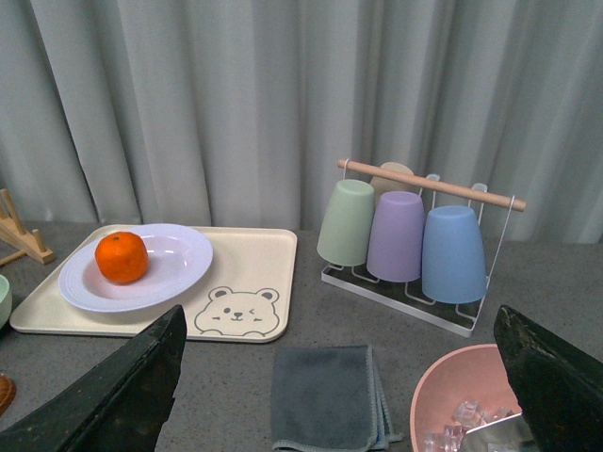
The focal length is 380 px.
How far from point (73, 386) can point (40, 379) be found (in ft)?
1.581

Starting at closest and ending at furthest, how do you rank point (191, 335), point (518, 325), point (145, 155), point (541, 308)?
point (518, 325) → point (191, 335) → point (541, 308) → point (145, 155)

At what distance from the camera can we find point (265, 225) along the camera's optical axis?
733 mm

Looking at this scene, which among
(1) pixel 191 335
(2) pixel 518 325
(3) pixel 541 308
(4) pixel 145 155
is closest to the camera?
(2) pixel 518 325

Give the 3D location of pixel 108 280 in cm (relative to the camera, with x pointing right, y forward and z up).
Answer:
(-30.1, 58.1, -7.7)

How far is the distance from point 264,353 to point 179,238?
291 millimetres

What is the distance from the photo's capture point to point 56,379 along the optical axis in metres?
0.439

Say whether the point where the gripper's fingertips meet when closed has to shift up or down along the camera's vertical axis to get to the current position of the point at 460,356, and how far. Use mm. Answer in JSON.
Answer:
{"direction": "down", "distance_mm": 95}

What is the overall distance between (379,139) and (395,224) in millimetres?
263

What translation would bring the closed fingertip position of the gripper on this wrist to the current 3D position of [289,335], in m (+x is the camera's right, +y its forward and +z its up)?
(-0.025, 0.400, -0.117)

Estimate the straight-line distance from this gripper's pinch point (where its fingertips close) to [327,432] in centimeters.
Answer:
32.9

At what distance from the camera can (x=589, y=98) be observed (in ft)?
1.986

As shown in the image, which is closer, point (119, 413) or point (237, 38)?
point (119, 413)

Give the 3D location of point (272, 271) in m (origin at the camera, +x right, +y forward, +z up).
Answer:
(-0.049, 0.618, -0.067)

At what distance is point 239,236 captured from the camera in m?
0.713

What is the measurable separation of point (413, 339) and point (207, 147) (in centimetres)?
47.1

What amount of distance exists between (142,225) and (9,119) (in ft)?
0.941

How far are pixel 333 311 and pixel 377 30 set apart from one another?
1.455ft

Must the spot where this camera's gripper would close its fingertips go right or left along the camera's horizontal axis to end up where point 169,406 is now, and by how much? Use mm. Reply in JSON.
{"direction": "left", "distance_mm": 40}

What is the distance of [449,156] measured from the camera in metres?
0.678

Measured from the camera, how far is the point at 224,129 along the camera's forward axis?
0.648 m

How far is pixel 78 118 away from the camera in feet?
2.057

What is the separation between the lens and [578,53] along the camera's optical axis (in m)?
0.561

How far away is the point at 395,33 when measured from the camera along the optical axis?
0.597m

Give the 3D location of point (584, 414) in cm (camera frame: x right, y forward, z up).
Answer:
(5.5, 7.3, -3.6)

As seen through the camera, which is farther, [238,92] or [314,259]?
[314,259]

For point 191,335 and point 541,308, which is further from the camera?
point 541,308
